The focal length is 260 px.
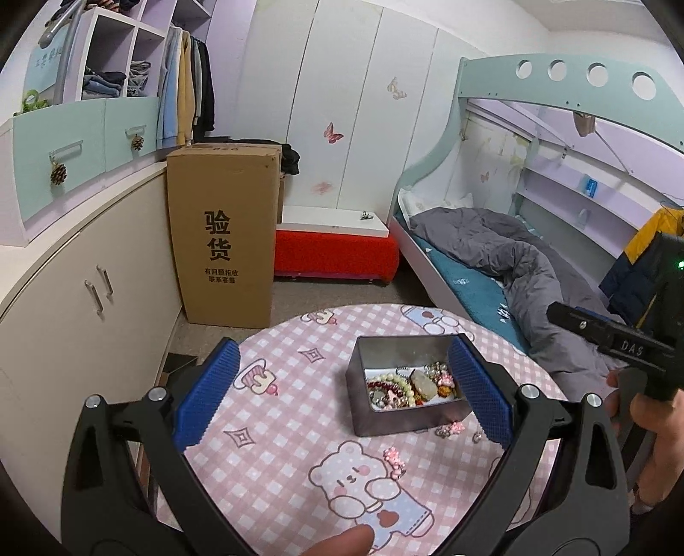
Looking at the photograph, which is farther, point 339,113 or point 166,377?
point 339,113

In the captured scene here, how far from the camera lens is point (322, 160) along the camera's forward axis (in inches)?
61.87

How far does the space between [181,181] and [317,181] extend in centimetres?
96.4

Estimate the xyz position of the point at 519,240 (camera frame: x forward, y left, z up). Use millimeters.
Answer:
(1413, -1121, 152)

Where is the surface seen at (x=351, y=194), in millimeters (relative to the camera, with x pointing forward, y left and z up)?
(1727, -49, 465)

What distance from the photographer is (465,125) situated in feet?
5.111

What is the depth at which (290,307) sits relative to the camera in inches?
56.16

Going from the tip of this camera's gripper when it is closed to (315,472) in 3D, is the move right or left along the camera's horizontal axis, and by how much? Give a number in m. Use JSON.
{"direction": "left", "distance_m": 0.027}

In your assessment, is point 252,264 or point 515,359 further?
point 252,264

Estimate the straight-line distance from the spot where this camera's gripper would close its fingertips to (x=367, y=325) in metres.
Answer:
0.269

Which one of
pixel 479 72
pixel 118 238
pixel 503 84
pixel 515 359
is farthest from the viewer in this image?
pixel 479 72

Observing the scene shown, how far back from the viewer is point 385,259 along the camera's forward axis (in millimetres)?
1614

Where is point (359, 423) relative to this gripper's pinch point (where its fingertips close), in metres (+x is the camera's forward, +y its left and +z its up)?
(0.098, -0.016, -0.124)

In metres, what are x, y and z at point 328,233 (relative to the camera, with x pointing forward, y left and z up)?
(1.491, 0.089, 0.174)

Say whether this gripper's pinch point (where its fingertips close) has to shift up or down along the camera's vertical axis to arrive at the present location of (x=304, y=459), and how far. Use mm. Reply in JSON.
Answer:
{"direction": "down", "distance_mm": 157}

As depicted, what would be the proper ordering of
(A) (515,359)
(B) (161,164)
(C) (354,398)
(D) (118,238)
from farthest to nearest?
(B) (161,164), (D) (118,238), (A) (515,359), (C) (354,398)

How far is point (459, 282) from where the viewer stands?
44.33 inches

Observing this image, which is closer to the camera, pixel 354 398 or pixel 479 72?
pixel 354 398

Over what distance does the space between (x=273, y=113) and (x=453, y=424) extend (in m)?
1.636

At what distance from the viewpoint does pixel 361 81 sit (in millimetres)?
1331

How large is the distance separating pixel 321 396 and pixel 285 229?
1244 millimetres

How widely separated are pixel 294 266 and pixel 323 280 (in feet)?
0.855

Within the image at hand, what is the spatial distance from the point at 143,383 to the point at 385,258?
1430 mm

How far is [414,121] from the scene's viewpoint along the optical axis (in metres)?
1.514

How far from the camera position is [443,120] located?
1529 millimetres

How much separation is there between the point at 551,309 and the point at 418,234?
1.370 meters

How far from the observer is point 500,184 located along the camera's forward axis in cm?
185.4
